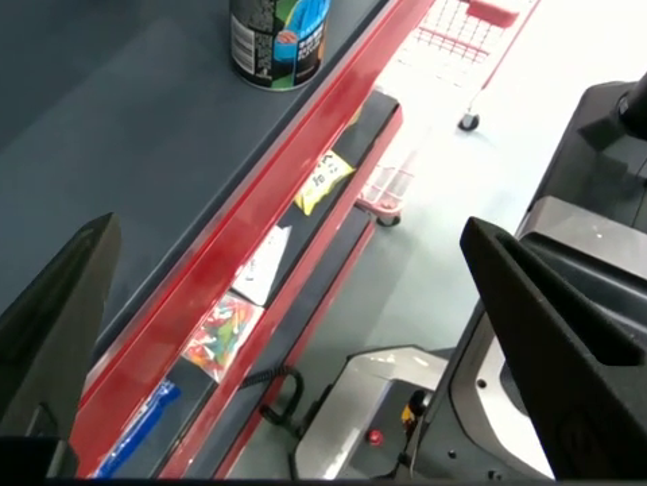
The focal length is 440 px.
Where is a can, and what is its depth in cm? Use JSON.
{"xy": [278, 26], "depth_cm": 27.5}
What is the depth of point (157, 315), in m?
0.238
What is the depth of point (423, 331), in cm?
121.2
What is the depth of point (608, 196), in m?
0.431
